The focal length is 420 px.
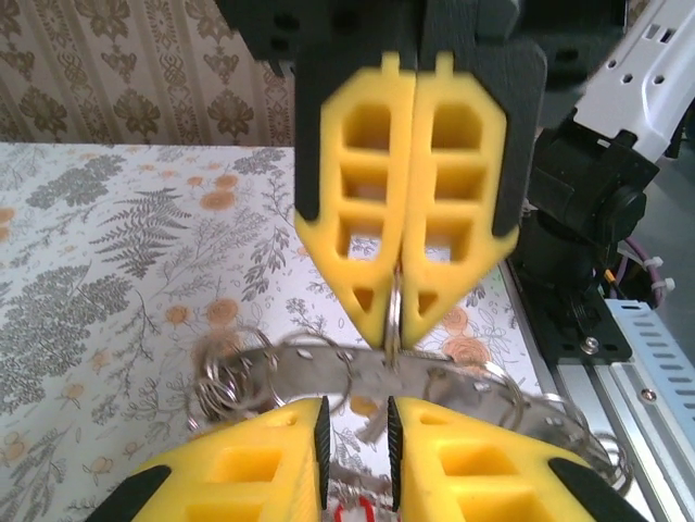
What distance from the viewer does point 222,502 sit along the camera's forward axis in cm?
5.9

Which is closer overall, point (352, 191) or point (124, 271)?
point (352, 191)

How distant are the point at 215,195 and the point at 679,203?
0.562 metres

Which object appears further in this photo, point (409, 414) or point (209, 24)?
point (209, 24)

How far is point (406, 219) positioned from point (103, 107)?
0.687 m

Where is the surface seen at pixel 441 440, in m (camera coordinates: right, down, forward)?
(0.015, 0.030, 0.071)

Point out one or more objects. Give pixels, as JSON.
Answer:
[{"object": "keyring", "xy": [456, 375]}]

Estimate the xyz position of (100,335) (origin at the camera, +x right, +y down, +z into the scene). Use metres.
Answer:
(-0.210, 0.062, 0.351)

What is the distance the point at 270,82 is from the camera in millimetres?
591

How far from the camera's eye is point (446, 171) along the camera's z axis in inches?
3.64

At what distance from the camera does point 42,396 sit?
309mm

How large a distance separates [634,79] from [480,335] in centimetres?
21.5

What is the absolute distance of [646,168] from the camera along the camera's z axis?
29.2 cm

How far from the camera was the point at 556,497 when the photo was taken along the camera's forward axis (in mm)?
56

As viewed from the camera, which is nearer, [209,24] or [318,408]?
[318,408]

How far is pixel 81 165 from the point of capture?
55.4 centimetres

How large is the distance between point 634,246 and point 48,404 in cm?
53.6

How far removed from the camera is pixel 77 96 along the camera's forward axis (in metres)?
0.613
